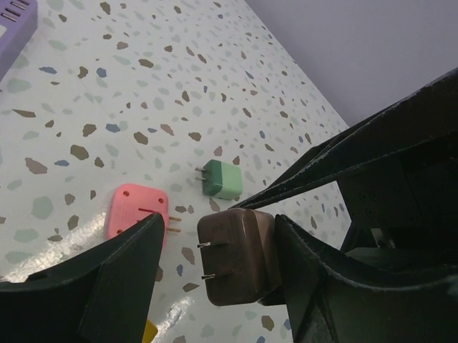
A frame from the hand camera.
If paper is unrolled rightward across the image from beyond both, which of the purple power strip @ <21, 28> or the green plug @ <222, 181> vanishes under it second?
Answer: the green plug
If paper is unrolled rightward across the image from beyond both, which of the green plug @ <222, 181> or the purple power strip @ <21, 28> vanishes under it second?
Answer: the green plug
